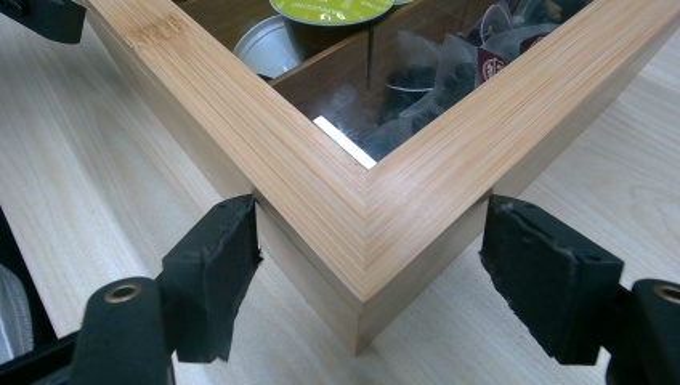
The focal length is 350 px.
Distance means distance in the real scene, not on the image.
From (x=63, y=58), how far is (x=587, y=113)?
329 mm

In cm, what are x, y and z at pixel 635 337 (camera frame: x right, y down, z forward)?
(4.9, 2.4, 5.7)

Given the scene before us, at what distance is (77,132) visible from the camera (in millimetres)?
214

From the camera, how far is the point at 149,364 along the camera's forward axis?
0.047 m

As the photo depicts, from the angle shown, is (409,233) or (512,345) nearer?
(409,233)

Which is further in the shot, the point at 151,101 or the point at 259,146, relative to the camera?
the point at 151,101

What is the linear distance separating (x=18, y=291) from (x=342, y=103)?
0.205 metres

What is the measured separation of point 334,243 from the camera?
0.073 meters

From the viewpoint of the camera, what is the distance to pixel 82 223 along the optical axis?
0.181 m

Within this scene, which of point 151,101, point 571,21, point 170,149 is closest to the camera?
point 571,21

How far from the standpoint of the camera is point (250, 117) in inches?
3.44

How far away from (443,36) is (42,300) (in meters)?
0.231

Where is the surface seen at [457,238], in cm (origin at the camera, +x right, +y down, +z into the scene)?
(3.4, 1.3, 10.0)

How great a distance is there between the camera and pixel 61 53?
255mm

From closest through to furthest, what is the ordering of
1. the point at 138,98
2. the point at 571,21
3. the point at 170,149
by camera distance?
the point at 571,21 → the point at 170,149 → the point at 138,98

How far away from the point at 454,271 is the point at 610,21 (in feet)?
0.364

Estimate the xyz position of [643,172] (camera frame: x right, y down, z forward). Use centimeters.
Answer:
(16.9, -1.2, 19.1)

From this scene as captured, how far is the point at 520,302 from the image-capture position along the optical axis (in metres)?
0.080

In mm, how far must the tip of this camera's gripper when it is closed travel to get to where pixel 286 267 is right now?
50

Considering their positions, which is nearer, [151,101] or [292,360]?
[292,360]

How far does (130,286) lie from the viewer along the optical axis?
62 mm

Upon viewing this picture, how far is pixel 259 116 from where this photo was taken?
8.8 cm

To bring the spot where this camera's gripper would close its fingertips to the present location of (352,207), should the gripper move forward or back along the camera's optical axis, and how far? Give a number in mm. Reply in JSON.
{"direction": "back", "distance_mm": 36}

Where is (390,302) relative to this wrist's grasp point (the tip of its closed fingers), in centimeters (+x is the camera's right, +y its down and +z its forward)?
(0.5, 2.1, -2.1)

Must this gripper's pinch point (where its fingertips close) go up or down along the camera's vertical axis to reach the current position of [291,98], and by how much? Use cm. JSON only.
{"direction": "up", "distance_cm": 4.4}

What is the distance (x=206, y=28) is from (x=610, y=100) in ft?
0.721

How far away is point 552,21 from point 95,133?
0.263 metres
